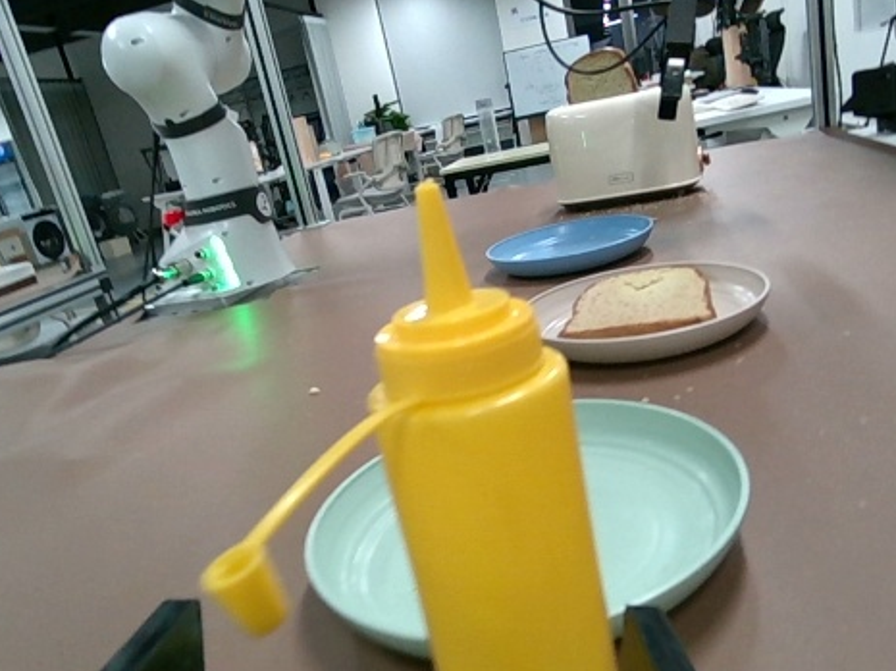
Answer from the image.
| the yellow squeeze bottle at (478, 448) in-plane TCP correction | Right by 0.5 inches, up by 1.6 inches. |
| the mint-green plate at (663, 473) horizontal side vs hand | Right. |
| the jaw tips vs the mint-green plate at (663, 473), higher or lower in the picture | Lower. |
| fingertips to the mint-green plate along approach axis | 7.7 inches. |
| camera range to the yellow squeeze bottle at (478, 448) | 6.1 inches. |
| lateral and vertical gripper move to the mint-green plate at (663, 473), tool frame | Right by 4.2 inches, down by 0.9 inches. |
